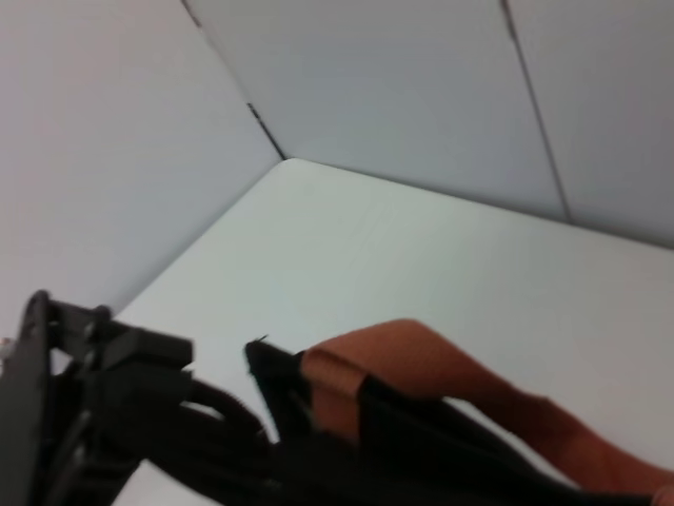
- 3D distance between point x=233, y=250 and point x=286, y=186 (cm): 10.4
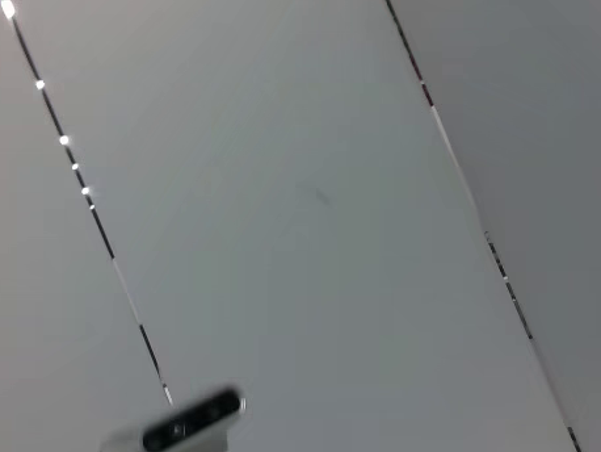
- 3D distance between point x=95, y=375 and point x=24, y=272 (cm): 12.8
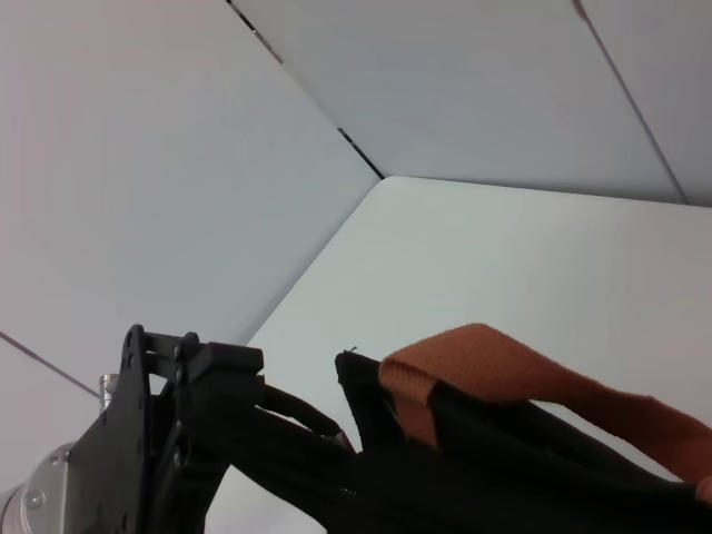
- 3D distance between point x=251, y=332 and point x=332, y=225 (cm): 16.0
